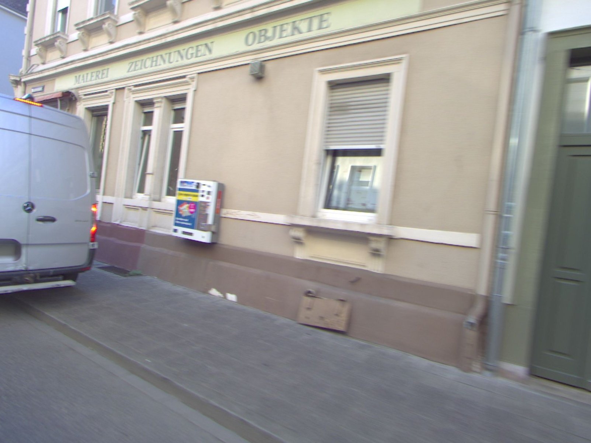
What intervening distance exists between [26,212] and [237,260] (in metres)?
2.97

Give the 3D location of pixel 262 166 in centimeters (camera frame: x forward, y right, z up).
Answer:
(599, -55, 86)

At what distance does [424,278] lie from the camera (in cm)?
450

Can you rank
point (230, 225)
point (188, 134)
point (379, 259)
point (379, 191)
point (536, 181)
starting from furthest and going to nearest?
point (188, 134)
point (230, 225)
point (379, 191)
point (379, 259)
point (536, 181)

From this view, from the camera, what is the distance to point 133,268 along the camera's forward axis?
7.38 m

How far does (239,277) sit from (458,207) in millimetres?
3381

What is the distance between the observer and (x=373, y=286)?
4.78m

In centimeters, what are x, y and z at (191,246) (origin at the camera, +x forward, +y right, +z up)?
(668, -193, -44)

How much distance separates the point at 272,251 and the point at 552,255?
3600 millimetres

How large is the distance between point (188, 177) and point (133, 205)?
6.31 feet

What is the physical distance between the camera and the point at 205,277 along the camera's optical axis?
6272 millimetres

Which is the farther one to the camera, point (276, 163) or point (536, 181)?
point (276, 163)

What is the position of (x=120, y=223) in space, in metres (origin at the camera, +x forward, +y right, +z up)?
(8.13, -3.96, -0.05)

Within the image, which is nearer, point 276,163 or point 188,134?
point 276,163

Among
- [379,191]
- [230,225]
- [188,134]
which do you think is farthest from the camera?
[188,134]

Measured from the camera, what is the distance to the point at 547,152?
387cm

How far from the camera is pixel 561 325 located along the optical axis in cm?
391

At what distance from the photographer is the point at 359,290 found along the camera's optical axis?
4.88 meters

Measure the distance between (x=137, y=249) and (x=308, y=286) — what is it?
13.6ft

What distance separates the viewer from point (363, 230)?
4758 mm

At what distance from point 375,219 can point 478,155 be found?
1467mm

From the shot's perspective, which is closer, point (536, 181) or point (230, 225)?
point (536, 181)

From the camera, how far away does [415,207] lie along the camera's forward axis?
462cm
